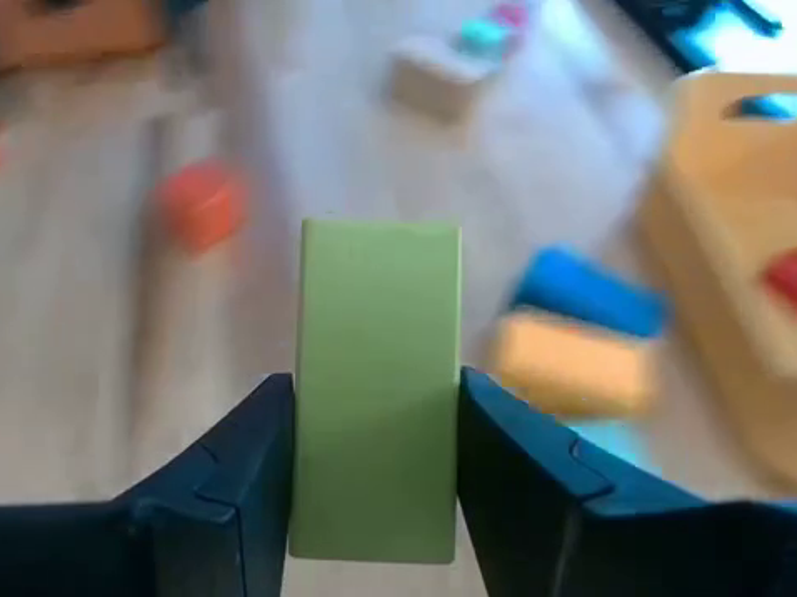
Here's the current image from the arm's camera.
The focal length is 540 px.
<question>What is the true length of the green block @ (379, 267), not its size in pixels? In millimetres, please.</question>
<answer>57 mm</answer>
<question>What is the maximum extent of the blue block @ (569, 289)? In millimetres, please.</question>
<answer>65 mm</answer>
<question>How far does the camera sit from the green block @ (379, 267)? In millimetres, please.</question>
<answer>95 mm</answer>
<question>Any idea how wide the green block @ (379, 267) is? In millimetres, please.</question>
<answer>28 mm</answer>
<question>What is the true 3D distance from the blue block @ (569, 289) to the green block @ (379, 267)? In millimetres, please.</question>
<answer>182 mm</answer>
